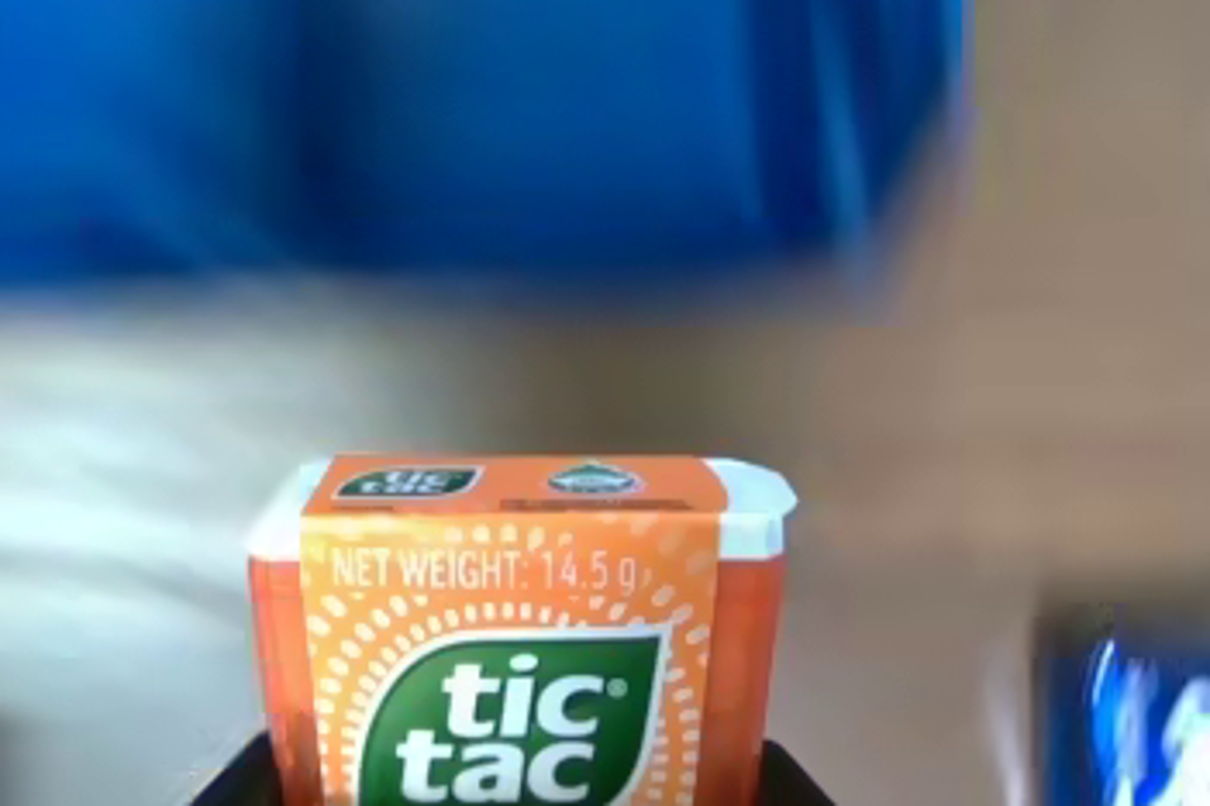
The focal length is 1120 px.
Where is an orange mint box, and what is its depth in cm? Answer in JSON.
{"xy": [515, 604], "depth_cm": 7.8}
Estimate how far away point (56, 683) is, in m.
0.219
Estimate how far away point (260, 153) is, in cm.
22.4
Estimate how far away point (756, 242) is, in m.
0.231
